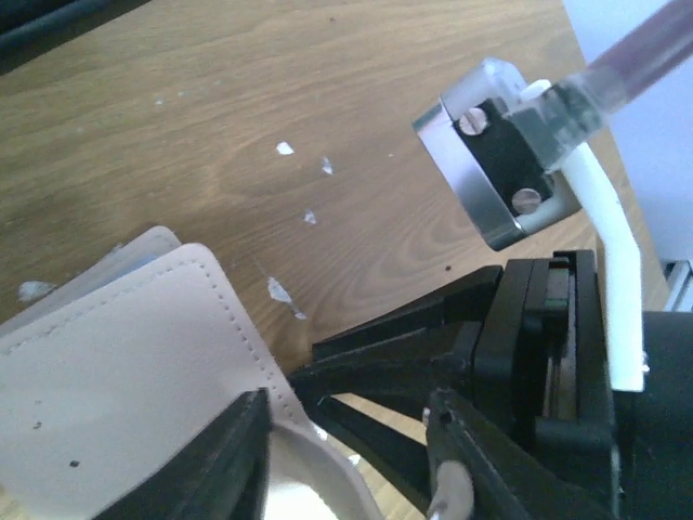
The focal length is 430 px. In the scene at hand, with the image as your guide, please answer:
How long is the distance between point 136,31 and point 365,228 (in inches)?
4.73

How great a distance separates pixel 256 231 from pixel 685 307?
1.545ft

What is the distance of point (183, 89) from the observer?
6.33 inches

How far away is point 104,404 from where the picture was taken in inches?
4.94

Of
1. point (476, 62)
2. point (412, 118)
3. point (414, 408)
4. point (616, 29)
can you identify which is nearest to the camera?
point (414, 408)

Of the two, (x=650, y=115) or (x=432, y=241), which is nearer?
(x=432, y=241)

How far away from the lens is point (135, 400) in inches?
5.12

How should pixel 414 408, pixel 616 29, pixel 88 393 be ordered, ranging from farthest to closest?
pixel 616 29, pixel 414 408, pixel 88 393

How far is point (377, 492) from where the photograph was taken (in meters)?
0.186

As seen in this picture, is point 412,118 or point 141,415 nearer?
point 141,415

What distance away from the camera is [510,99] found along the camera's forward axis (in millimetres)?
87

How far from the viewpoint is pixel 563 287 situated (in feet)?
0.411

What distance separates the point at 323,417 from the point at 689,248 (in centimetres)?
46.8

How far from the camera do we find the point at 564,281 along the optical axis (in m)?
0.129

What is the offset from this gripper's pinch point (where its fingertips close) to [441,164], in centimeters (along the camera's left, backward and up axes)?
(-2.1, -0.1, 5.7)

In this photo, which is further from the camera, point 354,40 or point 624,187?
point 624,187

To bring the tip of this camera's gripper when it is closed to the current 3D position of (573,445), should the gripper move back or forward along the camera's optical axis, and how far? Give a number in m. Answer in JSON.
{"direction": "back", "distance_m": 0.020}

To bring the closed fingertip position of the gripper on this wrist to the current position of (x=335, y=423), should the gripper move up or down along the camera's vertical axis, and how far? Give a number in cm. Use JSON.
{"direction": "down", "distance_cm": 2.1}

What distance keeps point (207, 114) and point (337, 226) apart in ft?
0.234

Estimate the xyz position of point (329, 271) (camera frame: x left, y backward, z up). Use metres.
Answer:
(0.007, -0.188, -0.003)

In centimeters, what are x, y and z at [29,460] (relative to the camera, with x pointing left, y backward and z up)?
(8.5, -11.4, -5.3)

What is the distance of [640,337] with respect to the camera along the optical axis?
3.61 inches

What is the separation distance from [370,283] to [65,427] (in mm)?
128

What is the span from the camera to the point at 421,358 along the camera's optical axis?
0.109 meters

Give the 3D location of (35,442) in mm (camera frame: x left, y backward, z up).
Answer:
(84, -114, -48)

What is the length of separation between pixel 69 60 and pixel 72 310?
8.3 centimetres

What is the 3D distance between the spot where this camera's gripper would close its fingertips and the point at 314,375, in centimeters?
5.1
